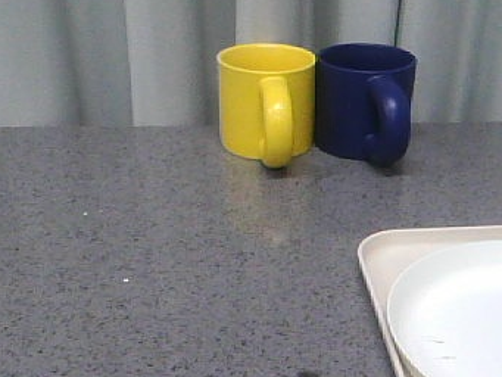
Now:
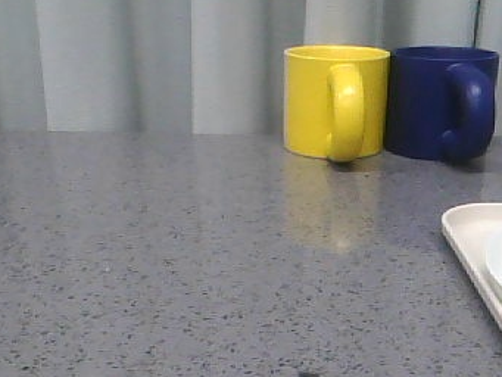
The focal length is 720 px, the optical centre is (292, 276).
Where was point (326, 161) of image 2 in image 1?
[259, 164]
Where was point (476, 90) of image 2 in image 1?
[392, 104]
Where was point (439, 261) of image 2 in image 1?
[355, 292]
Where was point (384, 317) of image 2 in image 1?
[306, 363]
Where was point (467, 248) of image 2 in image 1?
[377, 283]
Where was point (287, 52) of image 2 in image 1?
[220, 57]
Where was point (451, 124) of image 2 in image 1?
[372, 129]
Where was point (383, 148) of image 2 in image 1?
[313, 144]
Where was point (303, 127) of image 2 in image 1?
[238, 130]
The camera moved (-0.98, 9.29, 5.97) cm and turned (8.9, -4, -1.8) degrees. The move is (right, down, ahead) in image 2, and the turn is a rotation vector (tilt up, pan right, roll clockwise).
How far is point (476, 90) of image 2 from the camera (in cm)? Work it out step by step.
In image 1: (392, 104)
Lens distortion: small
Without the rotation = (392, 104) rotated by (-8.9, 4, 1.8) degrees = (444, 221)
Disparity in y = 221 - 90 = 131 px
Pixels from centre = 221 - 276 = -55 px
Depth = (focal length * move down - pixels from centre * move ahead) / disparity = (720 * 9.29 - (-55) * 5.97) / 131 = (6688.8 - (-328.35)) / 131 = 7017.15 / 131 = 53.6 cm
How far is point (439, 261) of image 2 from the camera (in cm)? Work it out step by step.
In image 1: (355, 292)
Lens distortion: small
Without the rotation = (355, 292) rotated by (-8.9, 4, 1.8) degrees = (405, 409)
Disparity in y = 409 - 261 = 148 px
Pixels from centre = 409 - 276 = 133 px
Depth = (focal length * move down - pixels from centre * move ahead) / disparity = (720 * 9.29 - 133 * 5.97) / 148 = (6688.8 - 794.01) / 148 = 5894.79 / 148 = 39.8 cm
